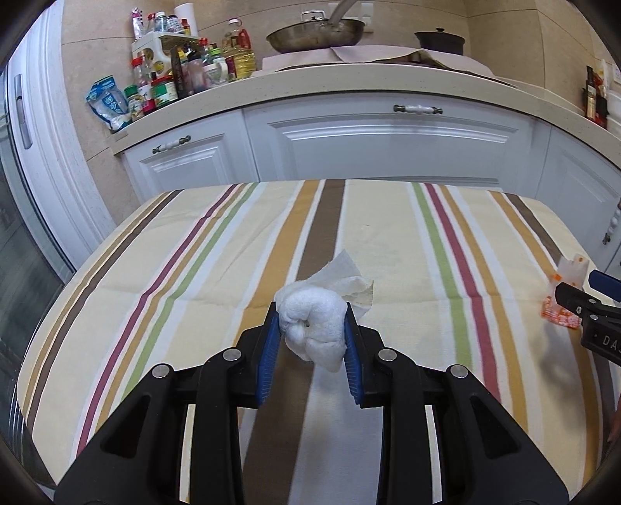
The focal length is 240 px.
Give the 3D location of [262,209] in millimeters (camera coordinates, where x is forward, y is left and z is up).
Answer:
(303, 63, 54)

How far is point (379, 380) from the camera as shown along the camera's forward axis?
0.067 meters

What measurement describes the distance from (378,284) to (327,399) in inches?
3.84

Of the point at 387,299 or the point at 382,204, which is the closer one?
the point at 387,299

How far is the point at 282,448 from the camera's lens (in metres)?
0.102

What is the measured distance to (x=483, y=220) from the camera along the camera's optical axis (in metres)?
0.231

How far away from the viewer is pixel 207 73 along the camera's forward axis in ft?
1.562

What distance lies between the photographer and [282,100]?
0.437m

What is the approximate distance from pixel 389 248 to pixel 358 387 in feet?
0.546

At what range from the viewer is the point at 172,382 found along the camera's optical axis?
0.059m

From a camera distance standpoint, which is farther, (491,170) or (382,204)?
(491,170)

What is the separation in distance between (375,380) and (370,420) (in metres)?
0.071

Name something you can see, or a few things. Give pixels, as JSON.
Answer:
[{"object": "wrapper", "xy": [556, 315]}]

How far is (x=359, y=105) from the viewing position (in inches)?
17.26

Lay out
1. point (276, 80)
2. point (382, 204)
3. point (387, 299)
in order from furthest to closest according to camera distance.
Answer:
point (276, 80) → point (382, 204) → point (387, 299)

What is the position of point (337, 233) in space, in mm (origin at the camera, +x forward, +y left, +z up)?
(244, -26, 18)

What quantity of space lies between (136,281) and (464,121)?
702 millimetres

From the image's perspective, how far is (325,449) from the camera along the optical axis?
10.0 centimetres
